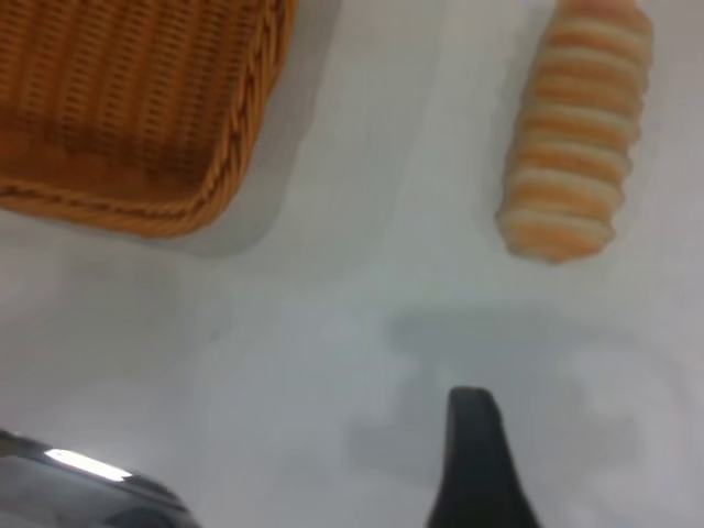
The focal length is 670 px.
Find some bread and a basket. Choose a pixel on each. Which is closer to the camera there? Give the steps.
Bread: pixel (568, 167), depth ≈ 34.2 cm
Basket: pixel (133, 99), depth ≈ 38.2 cm
Compare the depths: 34.2 < 38.2
Closer: bread
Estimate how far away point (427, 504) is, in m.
0.367
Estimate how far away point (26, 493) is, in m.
0.372
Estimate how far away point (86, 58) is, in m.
0.384
